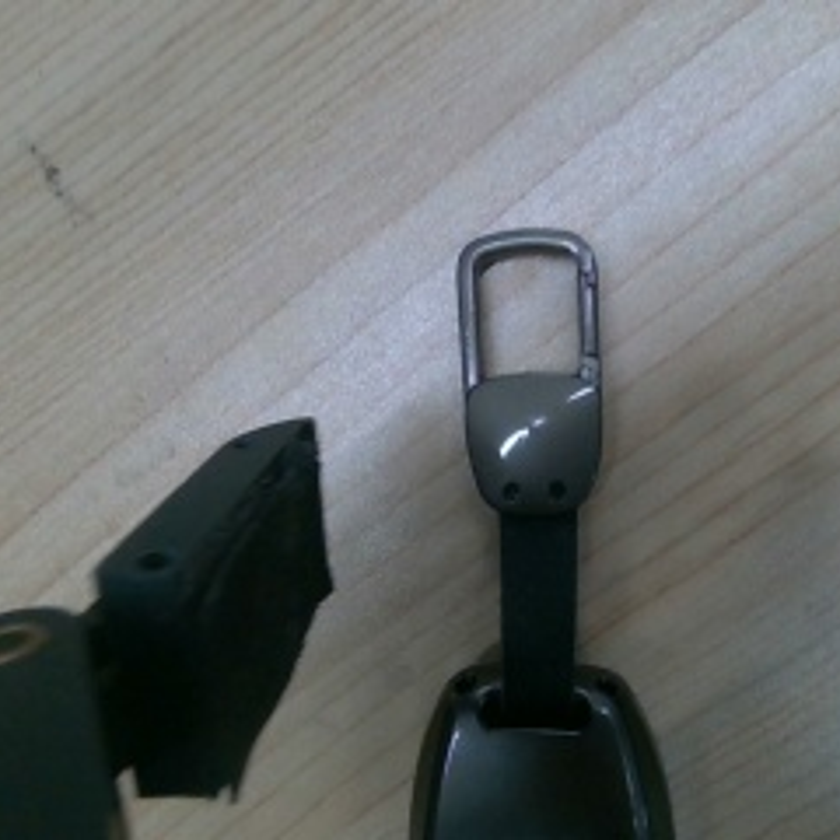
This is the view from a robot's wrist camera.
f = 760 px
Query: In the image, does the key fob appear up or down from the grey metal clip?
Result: Down
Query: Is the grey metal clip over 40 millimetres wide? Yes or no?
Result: No
